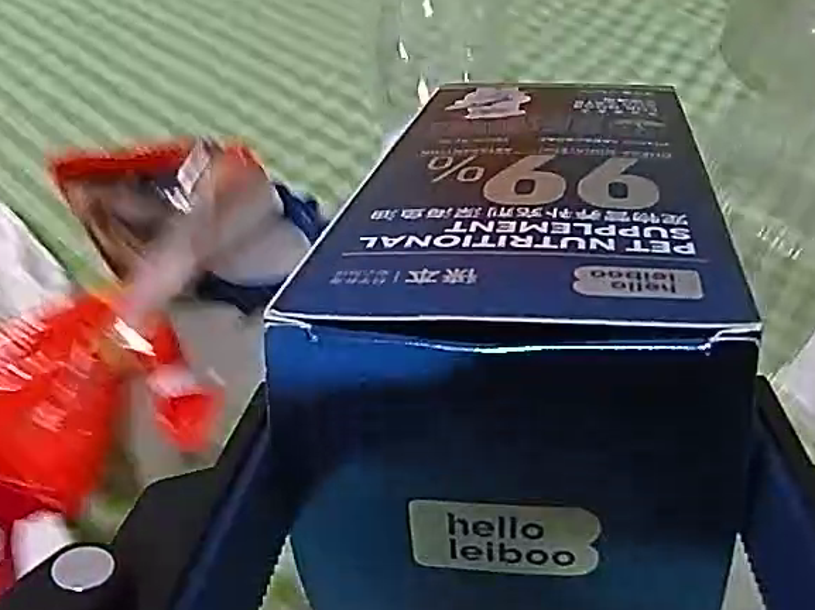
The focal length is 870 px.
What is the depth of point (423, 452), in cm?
10.2
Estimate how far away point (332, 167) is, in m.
0.357
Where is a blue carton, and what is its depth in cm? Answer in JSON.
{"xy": [514, 350], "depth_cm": 9.6}
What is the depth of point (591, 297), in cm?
10.3
